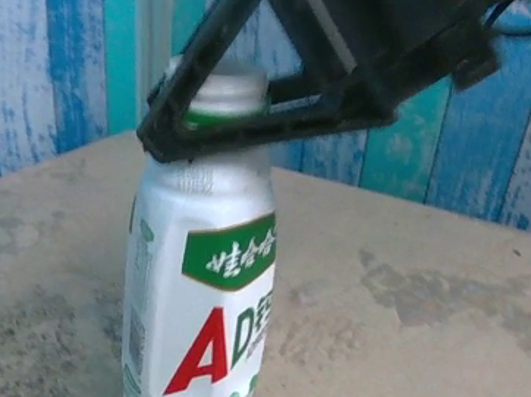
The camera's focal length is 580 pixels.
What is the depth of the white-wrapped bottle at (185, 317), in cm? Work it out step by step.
Real span ≈ 6.1 cm
Edge pixels: (124, 314), (266, 322)
Span in pixels = sqrt((266 - 124)^2 + (322 - 314)^2) = 142 px
Distance from the camera = focal length * real span / span in pixels = 580 * 6.1 / 142 = 24.9 cm
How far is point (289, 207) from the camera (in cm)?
60.0
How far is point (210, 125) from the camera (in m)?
0.191
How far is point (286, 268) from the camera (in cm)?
48.7
